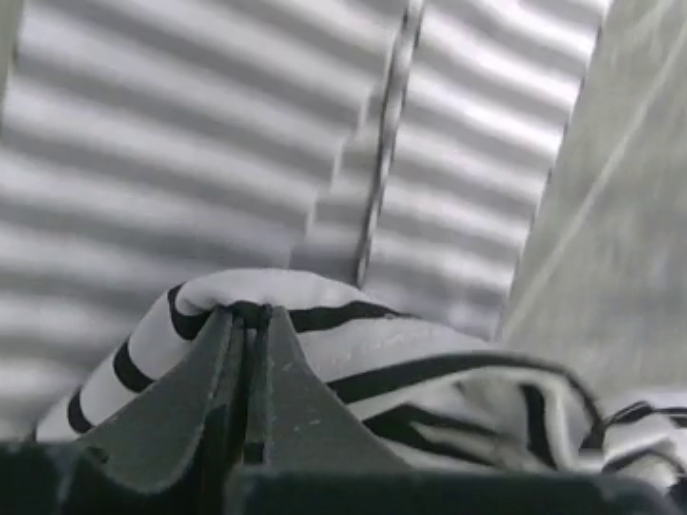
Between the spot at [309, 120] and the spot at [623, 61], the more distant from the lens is the spot at [623, 61].
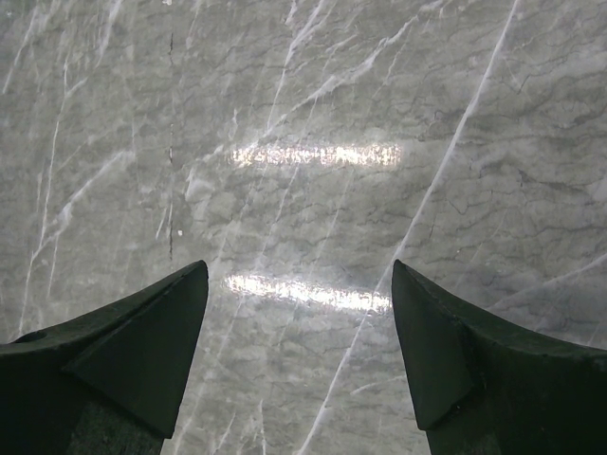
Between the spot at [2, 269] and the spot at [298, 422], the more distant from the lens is the spot at [2, 269].
